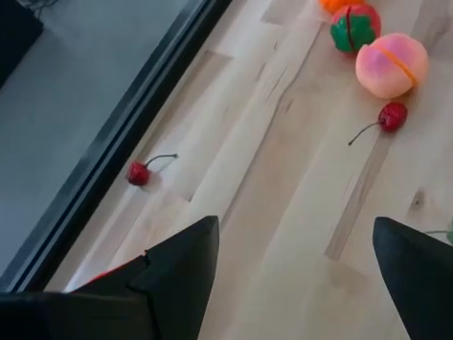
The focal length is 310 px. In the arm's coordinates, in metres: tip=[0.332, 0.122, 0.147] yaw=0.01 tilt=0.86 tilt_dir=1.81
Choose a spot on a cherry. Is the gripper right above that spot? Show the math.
Cherry: pixel (393, 114)
Where the gripper would land: (331, 286)
Offset right in the picture ≈ 0.064 m
Offset up in the picture ≈ 0.127 m
Picture right, in the arm's axes = (cos(yaw), sin(yaw)) = (cos(0.01), sin(0.01)) = (1.000, 0.010)
Picture up, in the arm's axes = (-sin(yaw), cos(yaw)) = (-0.010, 1.000)
Move = offset right × picture right + offset up × picture up = 0.064 × (1.000, 0.010) + 0.127 × (-0.010, 1.000) = (0.063, 0.128) m
New position = tip + move = (0.332, 0.122) + (0.063, 0.128) = (0.395, 0.250) m
Length of the move = √(0.063² + 0.128²) = 0.143 m
Lined up (within 0.02 m)? 0.143 ≥ 0.02, so no
